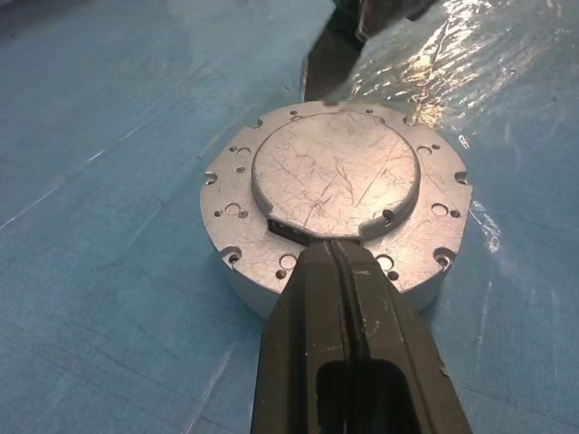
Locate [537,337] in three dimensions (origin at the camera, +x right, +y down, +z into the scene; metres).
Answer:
(0.082, 0.039, 0.116)

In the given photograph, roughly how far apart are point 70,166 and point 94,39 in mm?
219

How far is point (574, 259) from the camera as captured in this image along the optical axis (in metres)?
0.13

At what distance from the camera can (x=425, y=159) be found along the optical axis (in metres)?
0.13

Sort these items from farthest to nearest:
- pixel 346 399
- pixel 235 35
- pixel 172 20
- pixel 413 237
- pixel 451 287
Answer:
pixel 172 20 → pixel 235 35 → pixel 451 287 → pixel 413 237 → pixel 346 399

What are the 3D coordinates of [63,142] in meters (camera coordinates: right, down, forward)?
(-0.149, -0.051, 0.230)

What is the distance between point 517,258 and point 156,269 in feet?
0.48

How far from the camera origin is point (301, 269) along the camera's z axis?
8.0 cm

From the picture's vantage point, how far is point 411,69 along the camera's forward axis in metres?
0.25

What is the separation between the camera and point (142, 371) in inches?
4.82

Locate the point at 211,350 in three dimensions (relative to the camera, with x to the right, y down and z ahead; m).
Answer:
(-0.028, 0.046, 0.125)

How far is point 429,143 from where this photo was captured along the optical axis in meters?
0.14

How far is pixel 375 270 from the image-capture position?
0.08 m

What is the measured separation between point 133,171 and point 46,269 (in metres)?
0.07

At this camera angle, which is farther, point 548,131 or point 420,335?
point 548,131

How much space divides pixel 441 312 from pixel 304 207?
0.06 m

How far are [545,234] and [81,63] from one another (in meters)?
0.37

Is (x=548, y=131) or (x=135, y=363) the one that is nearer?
(x=135, y=363)

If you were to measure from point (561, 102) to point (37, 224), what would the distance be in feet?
0.99

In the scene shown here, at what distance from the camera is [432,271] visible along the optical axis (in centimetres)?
10.4

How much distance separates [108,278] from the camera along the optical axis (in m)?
0.15

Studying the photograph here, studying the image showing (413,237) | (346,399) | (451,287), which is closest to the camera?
(346,399)

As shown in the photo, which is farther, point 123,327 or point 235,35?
point 235,35
